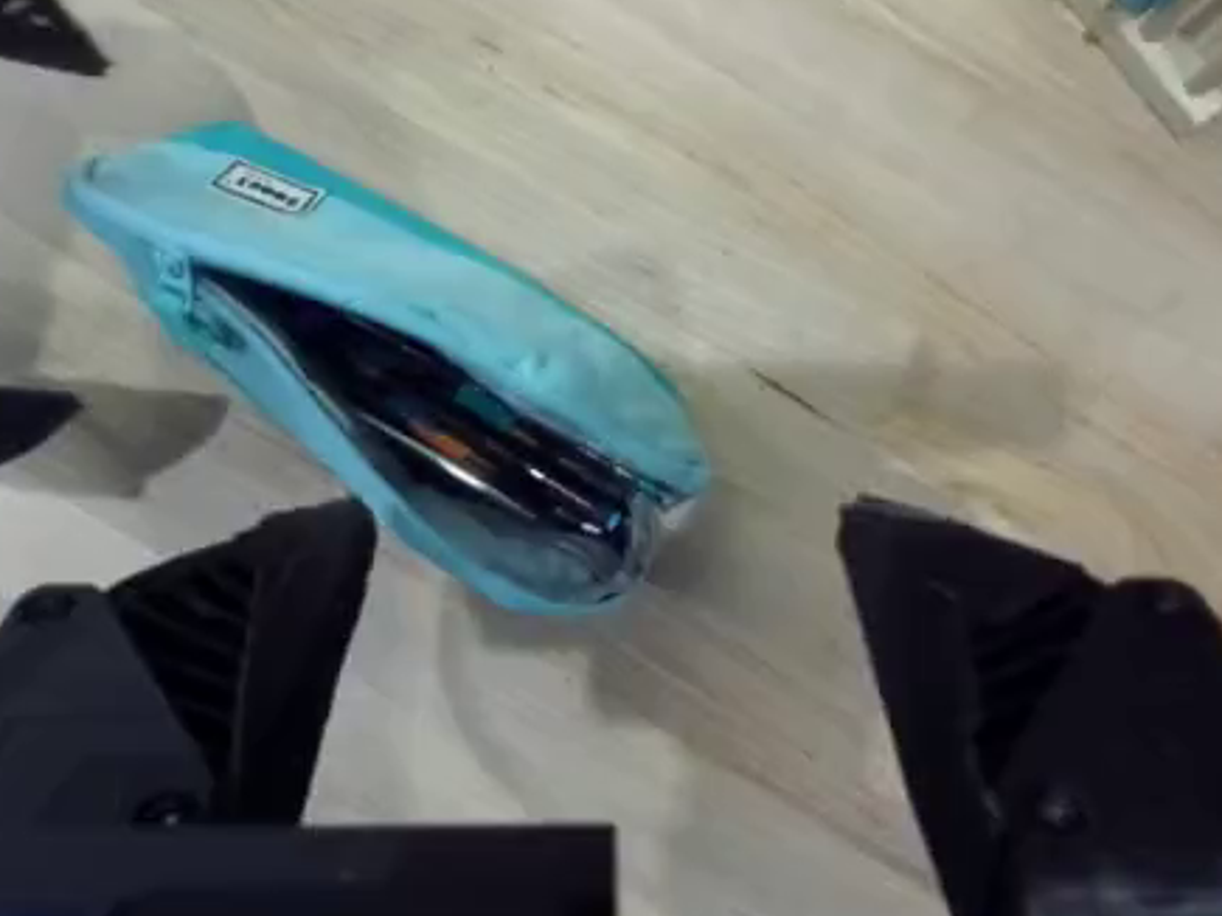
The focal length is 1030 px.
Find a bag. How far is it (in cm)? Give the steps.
Location: (391, 386)
Edges: (131, 146), (652, 547)
Apparent span = sqrt((652 - 131)**2 + (547 - 146)**2) = 657 px
Real span ~ 22.8 cm
Distance = focal length * real span / apparent span = 1030 * 22.8 / 657 = 35.7 cm
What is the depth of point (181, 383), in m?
0.403
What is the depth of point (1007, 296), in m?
0.386
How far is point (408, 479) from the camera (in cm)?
35.2
